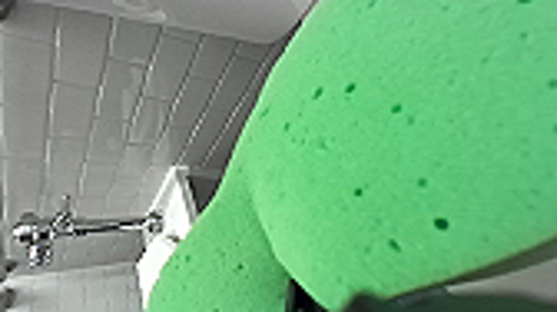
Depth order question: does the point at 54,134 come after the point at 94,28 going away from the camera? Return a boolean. True
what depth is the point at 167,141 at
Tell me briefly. Roughly 771 millimeters from the viewpoint.
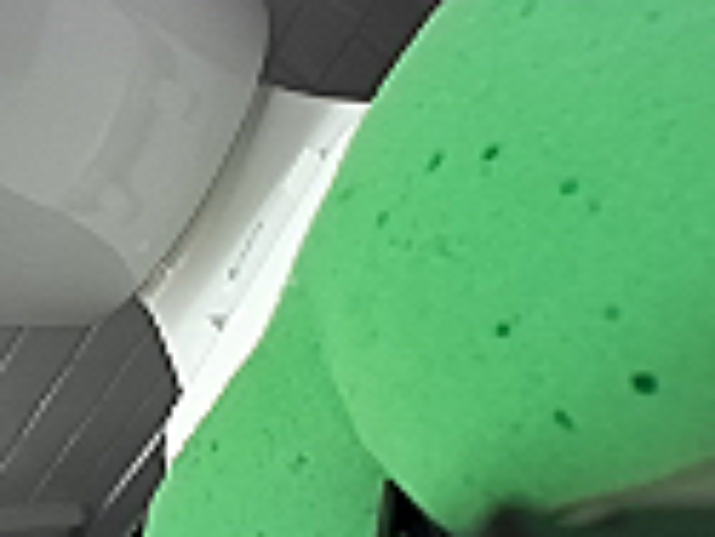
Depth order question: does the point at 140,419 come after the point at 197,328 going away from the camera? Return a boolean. True
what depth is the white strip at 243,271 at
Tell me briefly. Roughly 373 millimeters from the viewpoint.
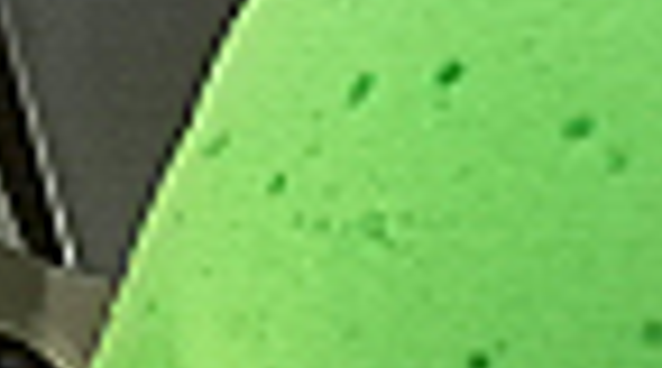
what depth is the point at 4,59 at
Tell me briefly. Roughly 505 millimeters from the viewpoint.
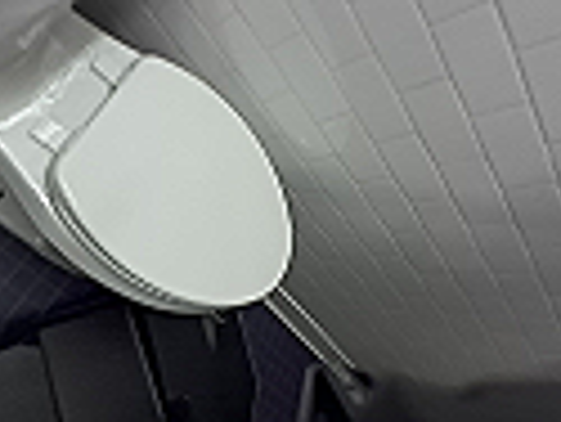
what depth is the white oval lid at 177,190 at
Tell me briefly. Roughly 622 millimeters from the viewpoint.
